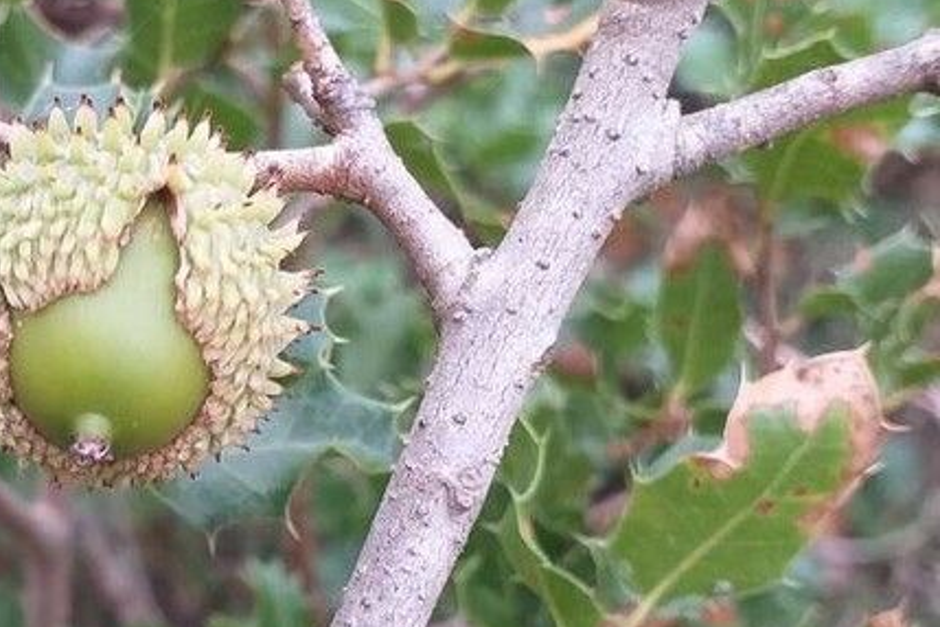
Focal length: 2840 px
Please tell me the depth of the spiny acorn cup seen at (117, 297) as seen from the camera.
around 19.4 centimeters
